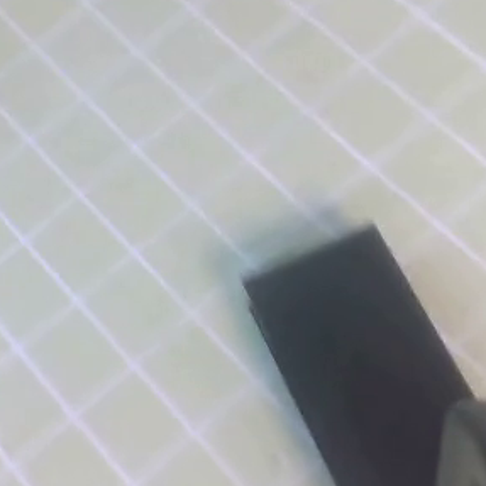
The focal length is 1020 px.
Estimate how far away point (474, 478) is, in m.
0.11
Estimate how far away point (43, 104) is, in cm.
59.8
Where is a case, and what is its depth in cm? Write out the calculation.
Pixel: (346, 358)
Edge pixels: (315, 445), (459, 373)
Size in pixels = √((459 − 315)² + (445 − 373)²) = 161 px
Real size ≈ 7.0 cm
Depth = focal length × real size / size in pixels = 1020 × 7.0 / 161 = 44.3 cm
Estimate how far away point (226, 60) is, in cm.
57.8
